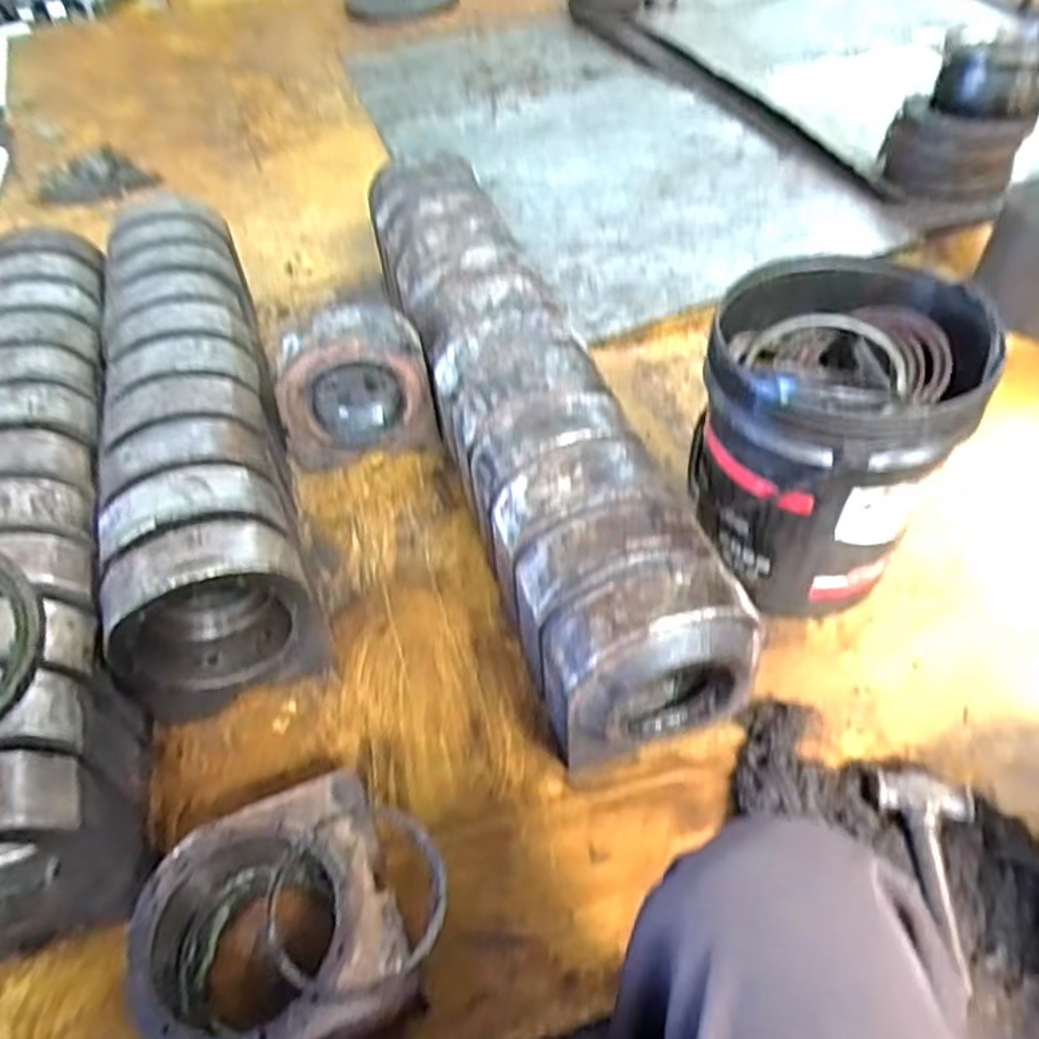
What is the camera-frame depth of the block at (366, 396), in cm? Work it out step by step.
Edge pixels: (332, 304), (363, 454)
True size across the line of sight ≈ 23.6 cm
Size in the image = √((363 − 332)² + (454 − 304)²) = 153 px
Focal length ≈ 790 px
Distance from the camera = focal length × true size / size in the image = 790 × 23.6 / 153 = 121.9 cm
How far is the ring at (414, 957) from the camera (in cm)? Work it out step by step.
Edge pixels: (371, 806), (371, 993)
True size across the line of sight ≈ 17.6 cm
Size in the image = 993 − 806 = 187 px
Distance from the camera = focal length × true size / size in the image = 790 × 17.6 / 187 = 74.4 cm
